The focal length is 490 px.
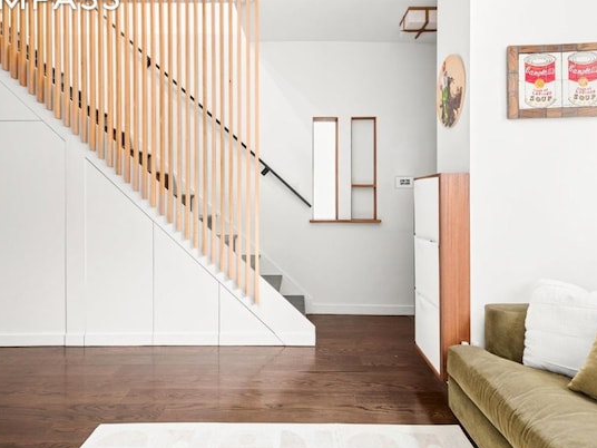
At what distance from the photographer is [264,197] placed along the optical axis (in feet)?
16.6

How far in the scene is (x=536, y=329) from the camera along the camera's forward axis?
230cm

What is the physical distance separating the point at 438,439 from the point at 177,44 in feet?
10.8

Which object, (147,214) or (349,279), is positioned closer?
(147,214)

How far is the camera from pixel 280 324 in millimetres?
3915

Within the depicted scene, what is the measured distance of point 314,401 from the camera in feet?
9.09

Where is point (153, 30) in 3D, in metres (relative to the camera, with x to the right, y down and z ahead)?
(-1.13, -1.50, 3.76)

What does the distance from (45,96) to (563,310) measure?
387 cm

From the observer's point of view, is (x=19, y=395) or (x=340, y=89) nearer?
(x=19, y=395)

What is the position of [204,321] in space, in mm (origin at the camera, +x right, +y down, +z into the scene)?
(-754, 780, 3908)

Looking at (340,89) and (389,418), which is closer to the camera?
(389,418)

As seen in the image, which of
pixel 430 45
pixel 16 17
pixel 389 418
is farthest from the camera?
pixel 430 45

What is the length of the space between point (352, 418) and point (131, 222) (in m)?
2.32

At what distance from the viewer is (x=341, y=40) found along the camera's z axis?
4.94 metres

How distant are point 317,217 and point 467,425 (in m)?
3.08

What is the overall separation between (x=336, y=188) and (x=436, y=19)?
1.82 metres

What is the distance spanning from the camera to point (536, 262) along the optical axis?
9.03 ft

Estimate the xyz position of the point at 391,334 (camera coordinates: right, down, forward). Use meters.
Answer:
(0.81, 0.96, 4.25)

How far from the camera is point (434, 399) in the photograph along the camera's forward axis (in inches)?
111

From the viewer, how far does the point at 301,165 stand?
5.05 m

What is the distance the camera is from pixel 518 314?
2507mm

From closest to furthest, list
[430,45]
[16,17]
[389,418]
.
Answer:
1. [389,418]
2. [16,17]
3. [430,45]

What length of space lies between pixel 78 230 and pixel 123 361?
1.13 m
